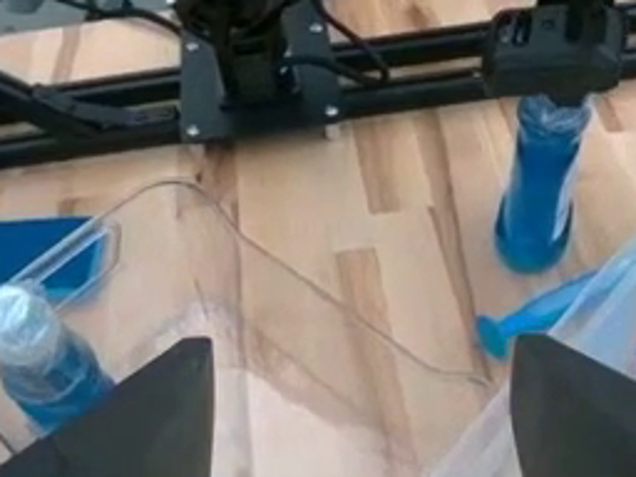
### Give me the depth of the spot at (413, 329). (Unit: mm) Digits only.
511

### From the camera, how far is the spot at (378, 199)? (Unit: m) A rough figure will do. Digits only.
0.58

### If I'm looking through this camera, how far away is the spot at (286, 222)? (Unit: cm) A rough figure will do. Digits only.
58

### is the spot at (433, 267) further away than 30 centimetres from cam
yes

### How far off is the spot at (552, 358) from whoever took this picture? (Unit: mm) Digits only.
97

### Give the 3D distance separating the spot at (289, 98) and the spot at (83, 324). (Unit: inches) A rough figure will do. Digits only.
9

